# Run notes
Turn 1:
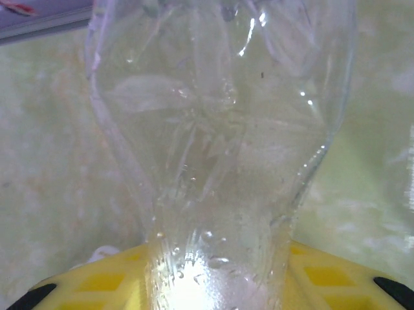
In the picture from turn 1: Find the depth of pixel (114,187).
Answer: 27.2 cm
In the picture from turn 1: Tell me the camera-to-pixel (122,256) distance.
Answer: 7.8 cm
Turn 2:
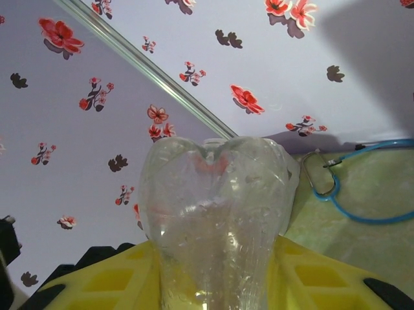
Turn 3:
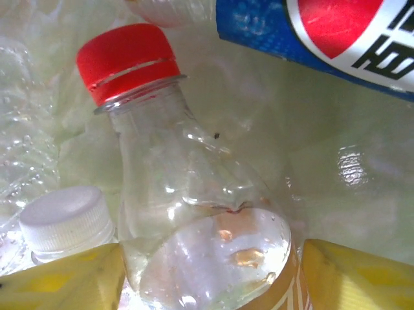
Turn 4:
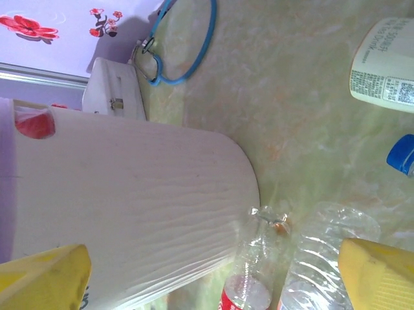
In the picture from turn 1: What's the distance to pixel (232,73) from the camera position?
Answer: 21.4 cm
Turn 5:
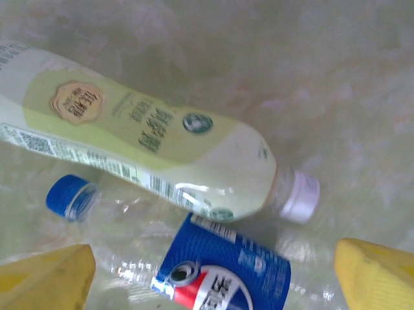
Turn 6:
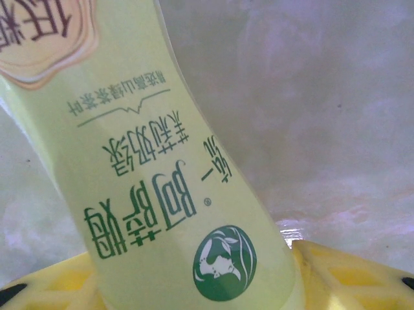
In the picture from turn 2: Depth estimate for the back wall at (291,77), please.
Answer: 54.9 cm
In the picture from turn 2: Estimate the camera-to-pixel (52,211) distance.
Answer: 66.8 cm
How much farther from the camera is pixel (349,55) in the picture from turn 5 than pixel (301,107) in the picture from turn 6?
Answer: 6.6 cm
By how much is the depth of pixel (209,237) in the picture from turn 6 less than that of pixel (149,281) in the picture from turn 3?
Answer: 2.7 cm
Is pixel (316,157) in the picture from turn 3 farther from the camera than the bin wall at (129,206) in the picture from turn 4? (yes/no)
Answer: no
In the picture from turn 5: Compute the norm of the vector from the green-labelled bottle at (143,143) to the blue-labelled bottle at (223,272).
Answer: 9.1 cm
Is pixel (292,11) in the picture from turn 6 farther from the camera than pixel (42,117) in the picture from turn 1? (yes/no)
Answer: no
